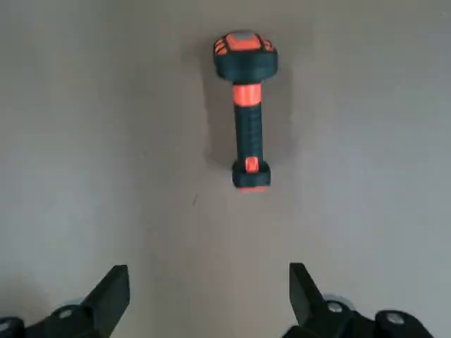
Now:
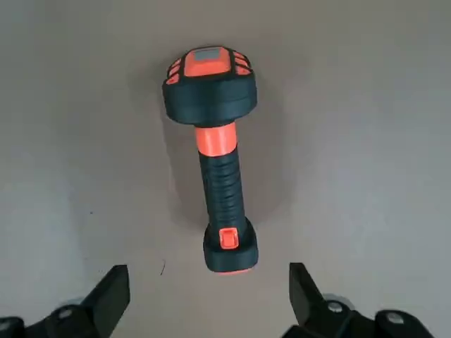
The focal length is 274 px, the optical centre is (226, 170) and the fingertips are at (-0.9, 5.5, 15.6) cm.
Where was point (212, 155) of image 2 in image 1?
[244, 105]
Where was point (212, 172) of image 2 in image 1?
[243, 118]
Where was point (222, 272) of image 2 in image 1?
[245, 187]
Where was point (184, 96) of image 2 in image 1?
[230, 62]
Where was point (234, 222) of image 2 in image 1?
[256, 154]
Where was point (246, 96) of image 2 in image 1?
[271, 64]
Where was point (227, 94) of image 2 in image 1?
[258, 62]
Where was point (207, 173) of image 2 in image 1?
[239, 118]
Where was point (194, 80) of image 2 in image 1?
[236, 53]
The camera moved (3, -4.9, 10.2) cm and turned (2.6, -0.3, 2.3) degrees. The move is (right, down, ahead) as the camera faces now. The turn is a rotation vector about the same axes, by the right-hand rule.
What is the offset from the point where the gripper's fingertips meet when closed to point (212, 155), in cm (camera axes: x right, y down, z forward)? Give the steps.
In image 1: (244, 105)
Lens distortion: small
With the camera's turn undone = (244, 105) rotated by (-2.6, 0.3, -2.3) degrees = (243, 117)
Disparity in y = 117 - 155 = -38 px
Pixels from centre = 117 - 170 = -53 px
Depth = (focal length * move down - pixels from centre * move ahead) / disparity = (274 * (-4.9) - (-53) * 10.2) / (-38) = (-1342.6 - (-540.6)) / (-38) = -802 / (-38) = 21.1 cm
Right of the camera = (x - centre x) * depth / focal length = (212 - 226) * 21.1 / 274 = -1.1 cm
Down from the camera = (y - centre y) * depth / focal length = (155 - 170) * 21.1 / 274 = -1.2 cm
From the fingertips = (right, down, depth) - fingertips = (-1.1, -1.2, 21.1) - (-0.9, 5.5, 15.6) = (-0.2, -6.7, 5.5) cm
Between the fingers? no
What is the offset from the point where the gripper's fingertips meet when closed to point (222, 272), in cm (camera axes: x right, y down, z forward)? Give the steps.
In image 1: (245, 187)
Lens distortion: small
With the camera's turn undone = (245, 187) rotated by (-2.6, 0.3, -2.3) degrees = (247, 199)
Disparity in y = 199 - 272 = -73 px
Pixels from centre = 199 - 170 = 29 px
Depth = (focal length * move down - pixels from centre * move ahead) / disparity = (274 * (-4.9) - 29 * 10.2) / (-73) = (-1342.6 - 295.8) / (-73) = -1638.4 / (-73) = 22.4 cm
Right of the camera = (x - centre x) * depth / focal length = (222 - 226) * 22.4 / 274 = -0.3 cm
Down from the camera = (y - centre y) * depth / focal length = (272 - 170) * 22.4 / 274 = 8.3 cm
From the fingertips = (right, down, depth) - fingertips = (-0.3, 8.3, 22.4) - (-0.9, 5.5, 15.6) = (0.6, 2.8, 6.8) cm
Between the fingers? no
